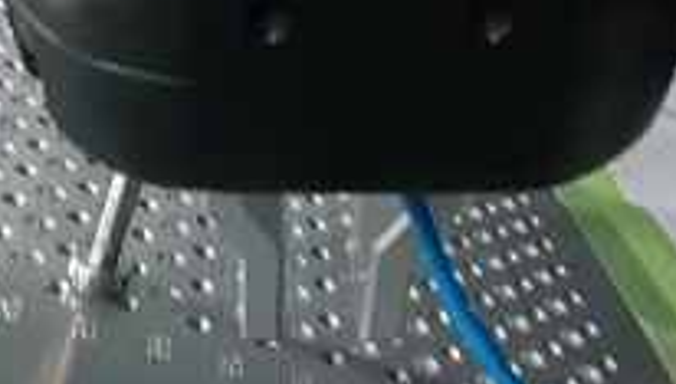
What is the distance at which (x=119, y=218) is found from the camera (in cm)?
26.1

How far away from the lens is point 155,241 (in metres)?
0.30

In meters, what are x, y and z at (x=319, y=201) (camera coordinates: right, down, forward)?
(-0.007, 0.004, 0.360)

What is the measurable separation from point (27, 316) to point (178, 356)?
0.04 meters

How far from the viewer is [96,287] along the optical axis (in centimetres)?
26.6

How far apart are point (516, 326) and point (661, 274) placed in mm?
110

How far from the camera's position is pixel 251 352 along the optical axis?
267 mm

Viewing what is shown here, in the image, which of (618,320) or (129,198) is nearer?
(129,198)

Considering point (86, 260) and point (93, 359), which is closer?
point (93, 359)

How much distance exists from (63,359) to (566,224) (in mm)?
259

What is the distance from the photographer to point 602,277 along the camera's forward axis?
15.71 inches

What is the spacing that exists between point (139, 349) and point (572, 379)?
14.4cm

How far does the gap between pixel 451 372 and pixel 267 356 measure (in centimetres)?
5.9

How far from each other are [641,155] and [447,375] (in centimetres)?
32.3

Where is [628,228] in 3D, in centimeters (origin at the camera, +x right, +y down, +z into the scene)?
(12.9, 1.7, 45.9)

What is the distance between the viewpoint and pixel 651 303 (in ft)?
1.29

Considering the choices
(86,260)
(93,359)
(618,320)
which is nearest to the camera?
(93,359)

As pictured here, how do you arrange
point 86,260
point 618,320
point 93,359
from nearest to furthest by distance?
1. point 93,359
2. point 86,260
3. point 618,320

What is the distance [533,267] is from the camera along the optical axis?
0.38m

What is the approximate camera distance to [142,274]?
11.20 inches

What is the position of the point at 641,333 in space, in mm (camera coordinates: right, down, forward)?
(109, 51, 368)

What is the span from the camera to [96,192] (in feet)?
1.03
